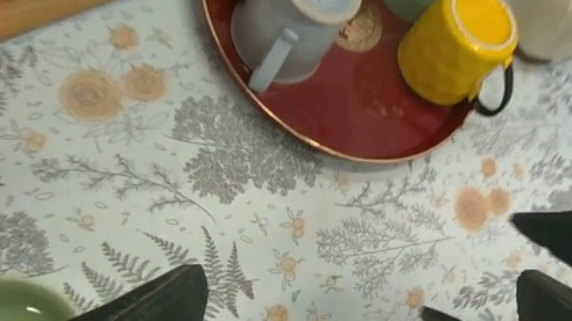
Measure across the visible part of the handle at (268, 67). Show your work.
True size ≈ 5.8 cm
Endpoints: (253, 91), (293, 31)
Size in the image = √((293 − 253)² + (91 − 31)²) = 72 px
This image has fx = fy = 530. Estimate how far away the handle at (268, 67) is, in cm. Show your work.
Distance = focal length × true size / size in the image = 530 × 5.8 / 72 = 42.7 cm
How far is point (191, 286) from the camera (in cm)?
13.8
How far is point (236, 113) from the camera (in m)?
0.448
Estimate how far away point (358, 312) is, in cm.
47.9
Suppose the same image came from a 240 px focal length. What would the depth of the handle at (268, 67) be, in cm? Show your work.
Distance = focal length × true size / size in the image = 240 × 5.8 / 72 = 19.3 cm
